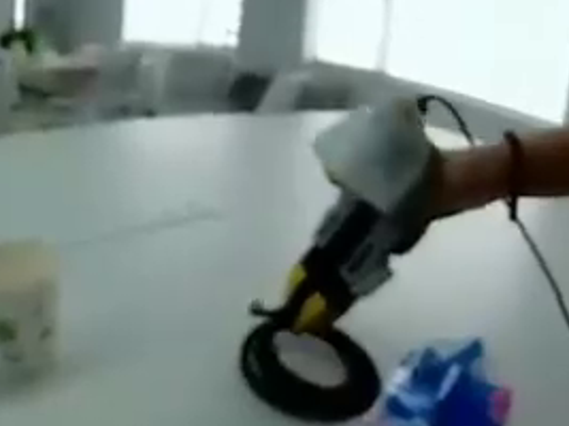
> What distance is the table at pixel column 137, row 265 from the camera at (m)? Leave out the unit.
0.45
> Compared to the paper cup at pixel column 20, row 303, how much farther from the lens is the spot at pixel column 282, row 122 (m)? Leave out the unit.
1.16
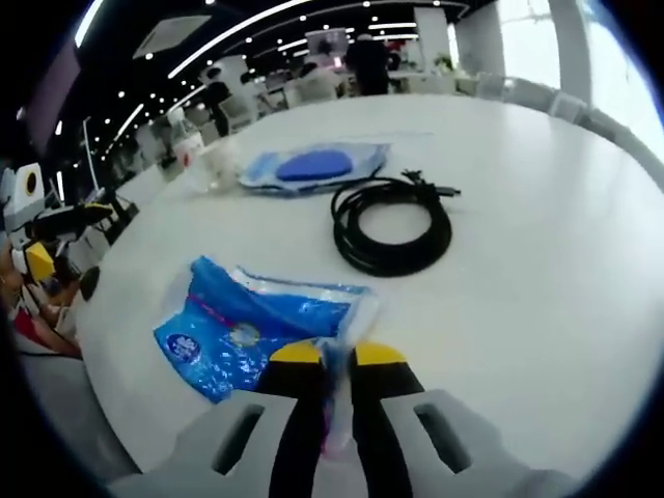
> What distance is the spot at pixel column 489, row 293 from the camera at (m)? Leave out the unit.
0.12
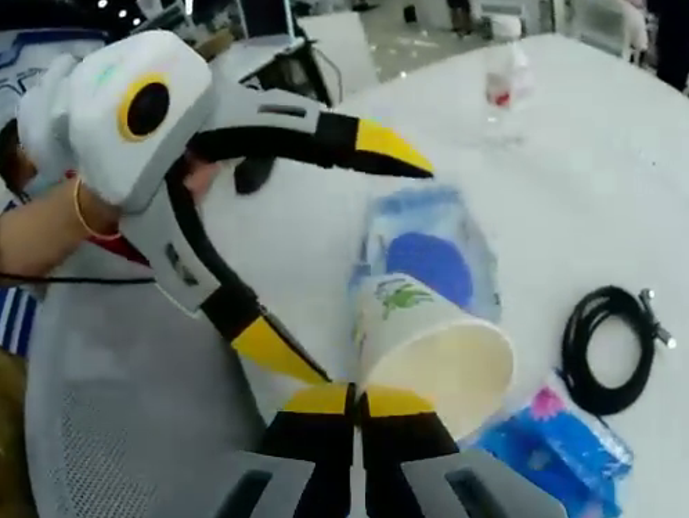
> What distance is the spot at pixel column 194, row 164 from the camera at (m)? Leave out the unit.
0.15
